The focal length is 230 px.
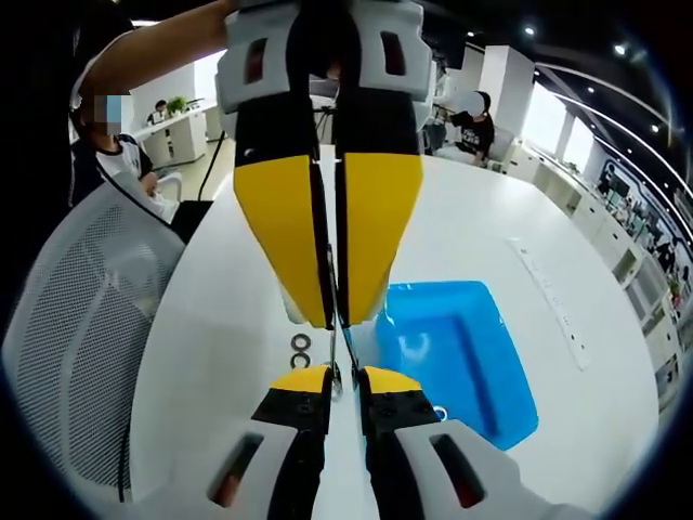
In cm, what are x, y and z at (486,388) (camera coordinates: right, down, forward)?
(14.0, 12.4, 17.6)

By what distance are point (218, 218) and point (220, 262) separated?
115mm

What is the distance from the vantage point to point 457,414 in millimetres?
162

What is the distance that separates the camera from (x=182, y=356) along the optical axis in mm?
174

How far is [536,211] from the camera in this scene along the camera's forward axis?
526mm

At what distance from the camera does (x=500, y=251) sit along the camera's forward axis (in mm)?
346

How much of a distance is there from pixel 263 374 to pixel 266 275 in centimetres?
12.1

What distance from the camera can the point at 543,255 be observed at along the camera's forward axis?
36.1 cm

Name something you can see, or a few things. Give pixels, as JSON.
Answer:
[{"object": "tweezers", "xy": [350, 349]}]

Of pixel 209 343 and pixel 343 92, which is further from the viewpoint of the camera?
pixel 209 343

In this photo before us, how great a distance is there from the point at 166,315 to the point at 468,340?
1.133 feet

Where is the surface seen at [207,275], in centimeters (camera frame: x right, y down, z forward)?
(-17.8, 1.3, 25.2)

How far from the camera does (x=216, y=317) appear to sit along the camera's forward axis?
0.213m

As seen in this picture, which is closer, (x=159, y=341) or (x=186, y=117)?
(x=159, y=341)

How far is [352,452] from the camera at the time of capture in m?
0.140

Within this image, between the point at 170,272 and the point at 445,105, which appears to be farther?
the point at 445,105

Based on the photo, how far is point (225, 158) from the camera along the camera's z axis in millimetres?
2430

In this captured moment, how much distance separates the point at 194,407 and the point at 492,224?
557mm
